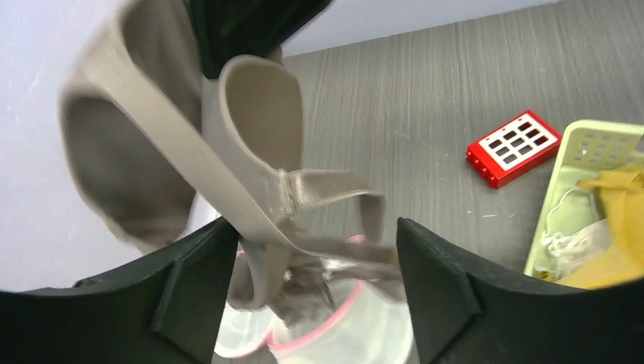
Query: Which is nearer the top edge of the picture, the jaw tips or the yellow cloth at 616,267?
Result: The jaw tips
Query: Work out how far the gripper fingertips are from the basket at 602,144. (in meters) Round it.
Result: 0.39 meters
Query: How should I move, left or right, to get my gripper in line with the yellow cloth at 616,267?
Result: Right
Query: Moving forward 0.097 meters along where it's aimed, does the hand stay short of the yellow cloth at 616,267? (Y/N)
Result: N
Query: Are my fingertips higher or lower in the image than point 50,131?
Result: Lower
